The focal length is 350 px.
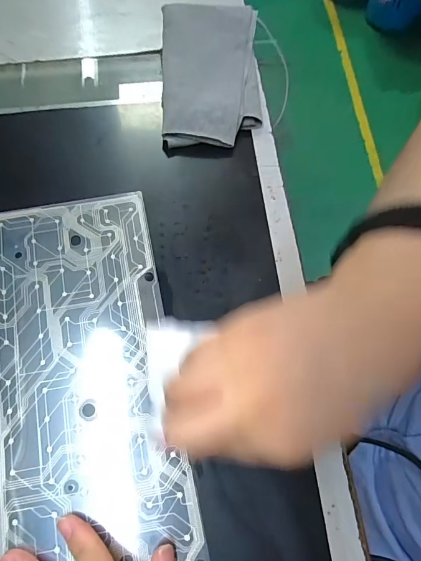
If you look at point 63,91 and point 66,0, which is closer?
point 63,91

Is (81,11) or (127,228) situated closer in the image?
(127,228)

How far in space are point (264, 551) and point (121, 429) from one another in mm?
110

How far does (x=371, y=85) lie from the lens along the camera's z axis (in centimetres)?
163.1

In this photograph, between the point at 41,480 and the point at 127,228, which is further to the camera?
the point at 127,228

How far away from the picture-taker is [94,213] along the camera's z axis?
0.894ft

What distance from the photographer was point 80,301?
9.41 inches

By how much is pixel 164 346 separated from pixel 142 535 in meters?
0.12

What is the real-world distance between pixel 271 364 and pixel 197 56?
28.8cm

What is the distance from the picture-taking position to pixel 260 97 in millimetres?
339

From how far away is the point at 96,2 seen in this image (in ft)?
1.24

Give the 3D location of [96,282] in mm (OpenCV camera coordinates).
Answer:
(-84, 4, 247)

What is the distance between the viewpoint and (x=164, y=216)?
27.6 centimetres

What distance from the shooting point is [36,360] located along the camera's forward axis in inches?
8.54

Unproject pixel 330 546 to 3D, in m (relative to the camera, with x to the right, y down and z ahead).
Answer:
(0.069, 0.154, 0.184)

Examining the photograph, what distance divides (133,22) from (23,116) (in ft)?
0.47

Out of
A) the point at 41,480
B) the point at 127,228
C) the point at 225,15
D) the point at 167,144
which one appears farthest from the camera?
the point at 225,15

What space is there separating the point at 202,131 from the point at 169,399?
0.733 feet

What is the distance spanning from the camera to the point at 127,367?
22.1cm

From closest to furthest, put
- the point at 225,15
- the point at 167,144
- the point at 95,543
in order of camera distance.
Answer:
the point at 95,543, the point at 167,144, the point at 225,15

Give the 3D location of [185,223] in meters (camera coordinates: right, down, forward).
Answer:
(-0.022, -0.039, 0.276)

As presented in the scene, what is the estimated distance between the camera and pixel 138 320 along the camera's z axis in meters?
0.23

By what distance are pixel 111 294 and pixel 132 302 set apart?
0.68 inches
